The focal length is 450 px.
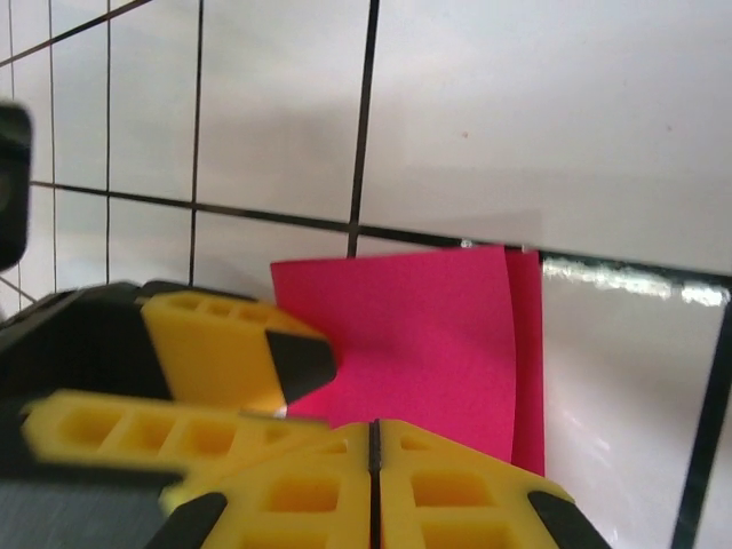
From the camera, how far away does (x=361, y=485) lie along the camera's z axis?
0.215 feet

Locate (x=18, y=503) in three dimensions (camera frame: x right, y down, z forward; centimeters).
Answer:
(-5.8, 3.8, 7.5)

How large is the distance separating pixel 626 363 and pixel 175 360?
12.8 centimetres

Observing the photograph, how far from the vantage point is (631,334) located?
9.8 centimetres

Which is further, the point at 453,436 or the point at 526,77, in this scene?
the point at 453,436

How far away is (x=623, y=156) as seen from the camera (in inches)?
3.81

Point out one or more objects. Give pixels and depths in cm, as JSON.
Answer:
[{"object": "paper", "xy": [423, 332], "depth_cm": 13.1}]

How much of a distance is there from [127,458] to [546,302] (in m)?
0.096

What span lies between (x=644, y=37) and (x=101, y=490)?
0.444 ft

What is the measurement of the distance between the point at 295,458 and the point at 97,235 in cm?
27.2

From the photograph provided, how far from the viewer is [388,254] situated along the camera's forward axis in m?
0.139

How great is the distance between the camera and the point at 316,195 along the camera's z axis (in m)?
0.158

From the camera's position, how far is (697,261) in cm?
9.0

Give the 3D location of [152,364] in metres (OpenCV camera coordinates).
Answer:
(-0.069, 0.028, 0.146)

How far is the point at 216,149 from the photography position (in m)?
0.195

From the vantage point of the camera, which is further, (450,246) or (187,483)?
(450,246)

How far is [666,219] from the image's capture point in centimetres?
9.3

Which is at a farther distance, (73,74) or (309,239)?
(73,74)
